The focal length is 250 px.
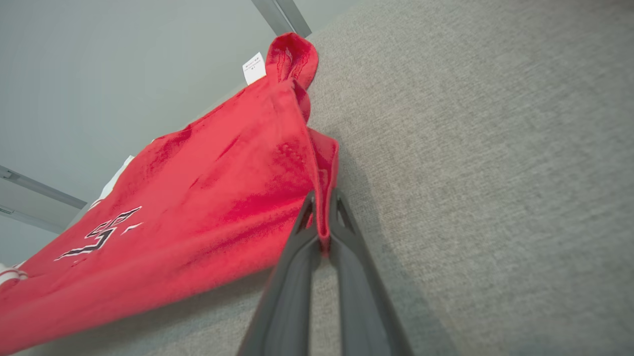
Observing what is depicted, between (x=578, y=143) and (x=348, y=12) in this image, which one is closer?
(x=578, y=143)

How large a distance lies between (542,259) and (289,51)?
0.24 metres

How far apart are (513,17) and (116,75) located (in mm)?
780

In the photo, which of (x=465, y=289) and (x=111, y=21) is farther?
(x=111, y=21)

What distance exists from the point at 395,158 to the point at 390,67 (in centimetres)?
7.6

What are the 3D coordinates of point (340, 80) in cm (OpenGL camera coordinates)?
(1.8, 7.6, -19.0)

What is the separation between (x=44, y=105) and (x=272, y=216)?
0.89m

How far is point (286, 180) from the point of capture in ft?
0.41

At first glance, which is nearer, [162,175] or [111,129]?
[162,175]

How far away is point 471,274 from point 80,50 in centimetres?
81.9

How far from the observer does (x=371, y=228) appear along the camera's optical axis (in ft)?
0.39

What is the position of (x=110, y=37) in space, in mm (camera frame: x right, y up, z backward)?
(-464, 316, -529)

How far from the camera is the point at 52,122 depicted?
2.153 ft

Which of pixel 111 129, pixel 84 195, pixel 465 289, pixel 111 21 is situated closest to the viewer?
pixel 465 289

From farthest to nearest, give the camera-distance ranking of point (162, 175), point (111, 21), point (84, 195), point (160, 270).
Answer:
point (84, 195) → point (111, 21) → point (162, 175) → point (160, 270)

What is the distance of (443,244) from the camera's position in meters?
0.10

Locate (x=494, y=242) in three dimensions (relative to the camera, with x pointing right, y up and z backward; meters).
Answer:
(0.066, -0.024, -0.091)

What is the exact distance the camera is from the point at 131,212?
228 millimetres

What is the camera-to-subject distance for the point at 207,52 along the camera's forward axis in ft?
1.92

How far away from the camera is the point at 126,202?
0.26 m

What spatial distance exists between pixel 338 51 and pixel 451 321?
0.697ft

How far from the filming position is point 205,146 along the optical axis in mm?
239

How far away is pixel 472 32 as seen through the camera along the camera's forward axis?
145 millimetres
